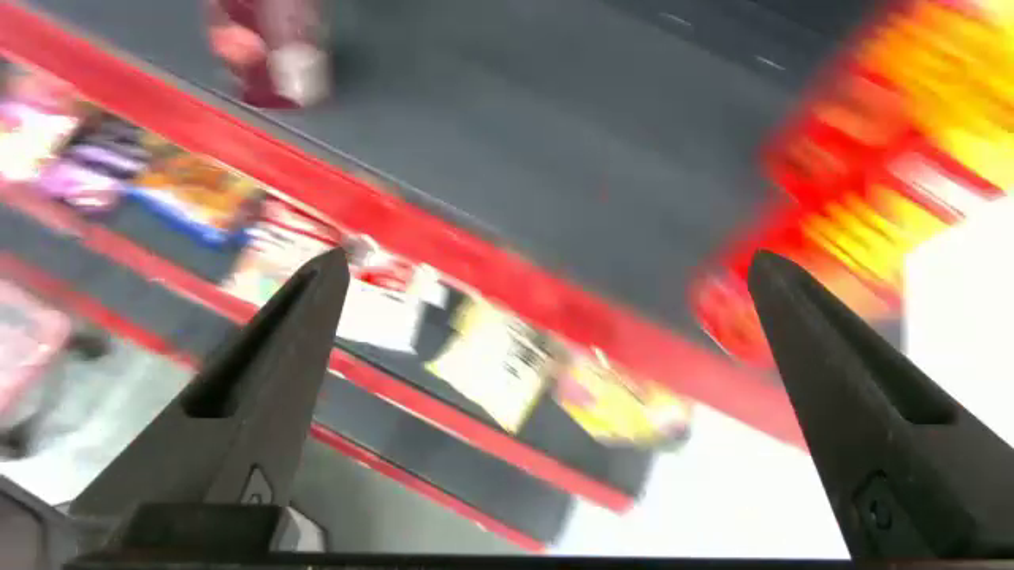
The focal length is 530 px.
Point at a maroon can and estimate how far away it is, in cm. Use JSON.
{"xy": [270, 32], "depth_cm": 28.6}
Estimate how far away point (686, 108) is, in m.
0.434
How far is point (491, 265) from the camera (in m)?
0.333
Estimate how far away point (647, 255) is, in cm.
35.1
